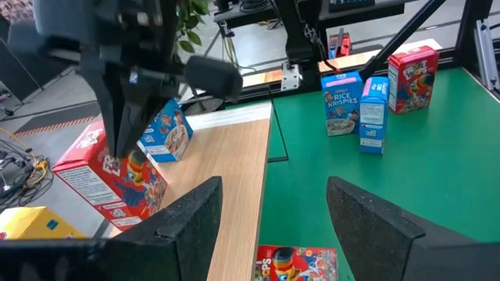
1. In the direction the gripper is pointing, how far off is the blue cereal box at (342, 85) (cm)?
Approximately 38.2 centimetres.
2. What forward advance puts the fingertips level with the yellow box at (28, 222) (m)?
The yellow box at (28, 222): 0.059 metres.
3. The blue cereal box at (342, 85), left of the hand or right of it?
Pretty sure it's right.
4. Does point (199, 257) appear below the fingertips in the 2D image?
Yes.
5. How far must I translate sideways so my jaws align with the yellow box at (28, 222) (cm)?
17.8 centimetres left, roughly.
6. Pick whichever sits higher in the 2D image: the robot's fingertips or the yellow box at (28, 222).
In the 2D image, the robot's fingertips appear higher than the yellow box at (28, 222).
